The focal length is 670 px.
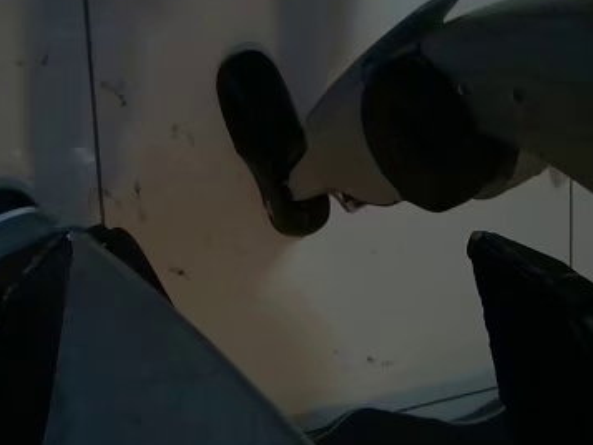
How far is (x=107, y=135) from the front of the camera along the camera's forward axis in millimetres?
589

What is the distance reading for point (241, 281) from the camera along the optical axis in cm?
67.0

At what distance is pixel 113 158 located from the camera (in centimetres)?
59.5

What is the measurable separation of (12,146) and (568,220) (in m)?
0.648

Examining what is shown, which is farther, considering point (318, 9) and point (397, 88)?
point (318, 9)

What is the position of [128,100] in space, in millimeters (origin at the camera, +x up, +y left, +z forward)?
(111, 153, 592)

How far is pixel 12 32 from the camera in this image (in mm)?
536

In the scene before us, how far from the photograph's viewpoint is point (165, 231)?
2.060 feet

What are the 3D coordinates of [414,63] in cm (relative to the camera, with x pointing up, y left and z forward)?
(7.5, -5.5, 31.7)

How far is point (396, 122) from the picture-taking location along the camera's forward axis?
1.085 feet

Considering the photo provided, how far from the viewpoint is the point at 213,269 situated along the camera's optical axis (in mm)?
656

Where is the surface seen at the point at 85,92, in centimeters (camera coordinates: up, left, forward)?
(11.6, 18.8, 57.3)

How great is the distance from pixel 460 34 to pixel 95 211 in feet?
1.324

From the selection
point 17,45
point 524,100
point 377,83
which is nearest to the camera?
point 524,100

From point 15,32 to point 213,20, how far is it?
18.1cm

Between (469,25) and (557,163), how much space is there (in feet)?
0.245

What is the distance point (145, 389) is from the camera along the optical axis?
132mm

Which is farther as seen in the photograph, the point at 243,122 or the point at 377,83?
the point at 243,122

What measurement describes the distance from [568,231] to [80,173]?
1.933 ft

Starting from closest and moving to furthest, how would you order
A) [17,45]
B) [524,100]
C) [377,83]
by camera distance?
[524,100]
[377,83]
[17,45]

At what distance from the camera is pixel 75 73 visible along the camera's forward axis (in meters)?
0.566

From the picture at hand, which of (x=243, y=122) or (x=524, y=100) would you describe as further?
(x=243, y=122)

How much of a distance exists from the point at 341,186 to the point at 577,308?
0.388 metres
